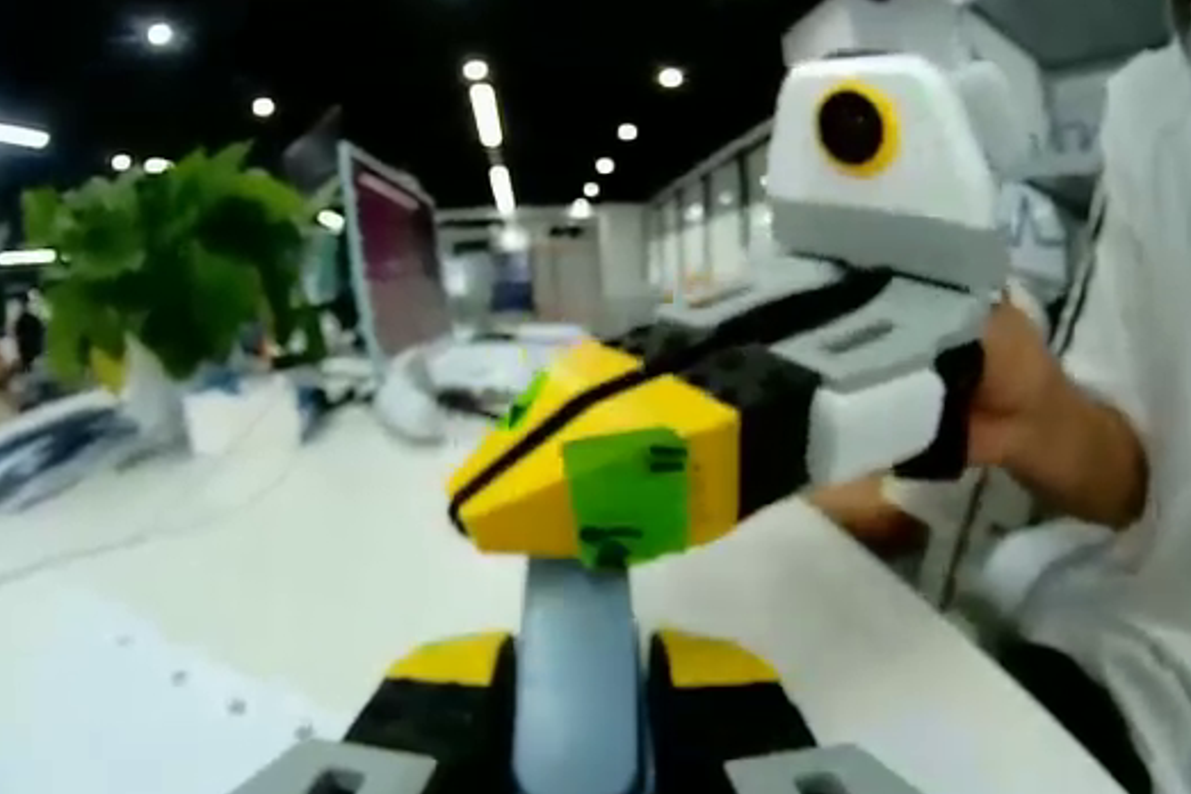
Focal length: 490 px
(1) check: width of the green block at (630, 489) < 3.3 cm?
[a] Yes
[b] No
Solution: a
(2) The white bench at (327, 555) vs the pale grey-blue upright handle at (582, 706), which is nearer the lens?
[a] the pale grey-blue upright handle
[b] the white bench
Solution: a
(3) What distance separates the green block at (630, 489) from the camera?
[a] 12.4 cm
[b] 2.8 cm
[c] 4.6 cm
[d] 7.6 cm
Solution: d
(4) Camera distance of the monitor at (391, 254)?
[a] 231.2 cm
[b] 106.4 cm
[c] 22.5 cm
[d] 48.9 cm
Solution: d
